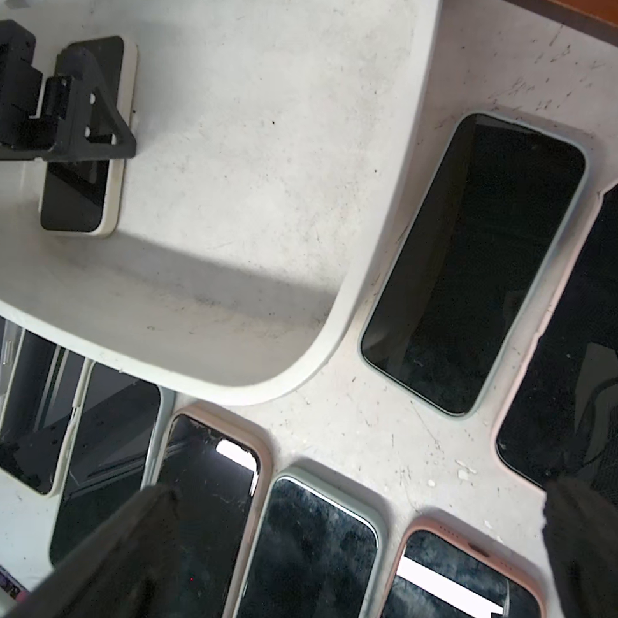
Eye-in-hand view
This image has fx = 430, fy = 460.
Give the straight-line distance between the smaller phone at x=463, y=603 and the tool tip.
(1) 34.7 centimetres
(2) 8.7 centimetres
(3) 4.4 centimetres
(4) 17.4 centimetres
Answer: (4) 17.4 centimetres
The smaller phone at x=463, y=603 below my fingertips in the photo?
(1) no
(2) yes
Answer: (2) yes
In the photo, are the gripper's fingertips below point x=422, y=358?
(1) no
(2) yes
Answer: (2) yes
